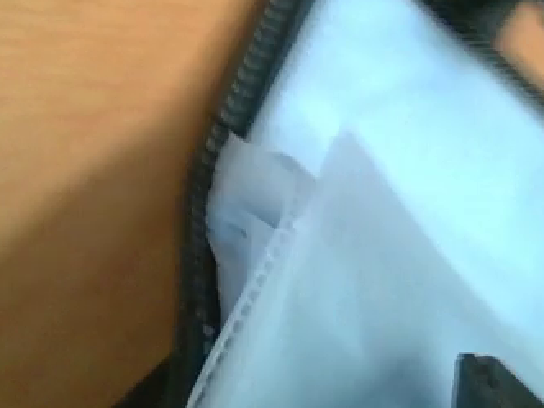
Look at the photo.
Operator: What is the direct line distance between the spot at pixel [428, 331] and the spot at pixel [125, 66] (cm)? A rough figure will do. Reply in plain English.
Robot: Between the spot at pixel [428, 331] and the spot at pixel [125, 66], the distance is 7 cm.
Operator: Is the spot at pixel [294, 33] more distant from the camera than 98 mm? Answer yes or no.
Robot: yes
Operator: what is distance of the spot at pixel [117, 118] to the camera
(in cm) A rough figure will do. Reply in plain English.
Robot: The estimated depth of the spot at pixel [117, 118] from the camera is 11 cm.
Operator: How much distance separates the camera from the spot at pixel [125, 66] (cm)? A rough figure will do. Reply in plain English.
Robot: From the lens, the spot at pixel [125, 66] is about 11 cm away.
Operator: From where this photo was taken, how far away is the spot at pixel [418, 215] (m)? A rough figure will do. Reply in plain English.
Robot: In camera coordinates, the spot at pixel [418, 215] has a depth of 0.13 m.
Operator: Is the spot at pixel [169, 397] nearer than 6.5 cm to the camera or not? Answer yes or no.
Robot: no
